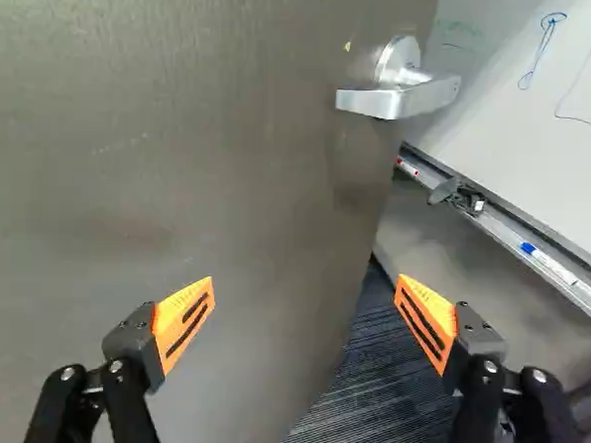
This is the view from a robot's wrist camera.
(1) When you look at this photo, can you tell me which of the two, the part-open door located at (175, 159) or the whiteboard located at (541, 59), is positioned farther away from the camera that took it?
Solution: The whiteboard.
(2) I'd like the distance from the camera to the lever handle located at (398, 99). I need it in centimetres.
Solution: 18.2 centimetres.
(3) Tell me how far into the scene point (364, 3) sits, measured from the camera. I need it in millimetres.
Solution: About 195 millimetres from the camera.
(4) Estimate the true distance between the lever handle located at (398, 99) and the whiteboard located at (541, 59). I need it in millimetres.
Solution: Straight line: 587 millimetres.
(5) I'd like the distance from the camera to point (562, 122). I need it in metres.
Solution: Its depth is about 0.453 metres.
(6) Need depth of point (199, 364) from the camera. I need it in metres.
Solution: Roughly 0.267 metres from the viewpoint.
